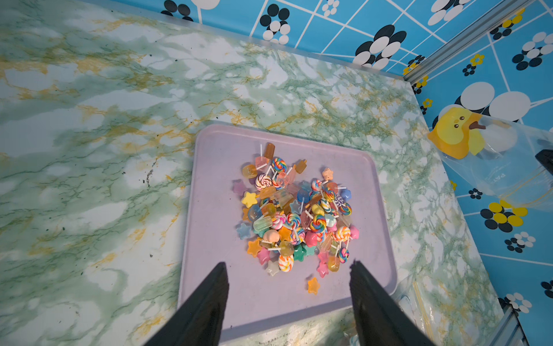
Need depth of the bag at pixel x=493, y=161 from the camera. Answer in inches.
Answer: 22.7 inches
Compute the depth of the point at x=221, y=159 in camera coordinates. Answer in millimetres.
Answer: 307 millimetres
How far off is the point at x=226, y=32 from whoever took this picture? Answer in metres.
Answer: 0.398 metres
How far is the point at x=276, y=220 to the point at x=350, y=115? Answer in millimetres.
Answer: 325 millimetres
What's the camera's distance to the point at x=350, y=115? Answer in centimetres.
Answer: 49.2 centimetres
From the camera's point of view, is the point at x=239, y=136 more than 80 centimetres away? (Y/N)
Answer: N
